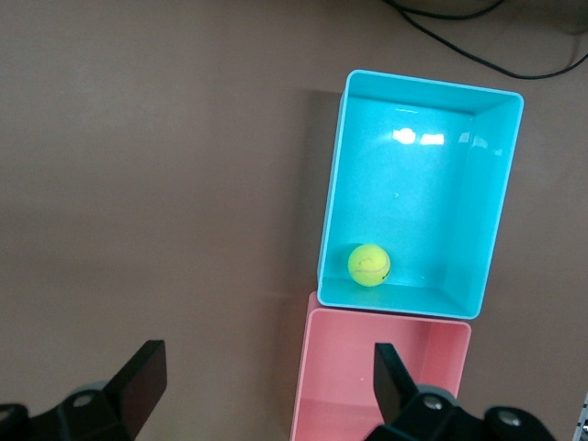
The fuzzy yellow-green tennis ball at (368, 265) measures 2.6 inches across.
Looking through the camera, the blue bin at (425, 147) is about 22.8 inches away.
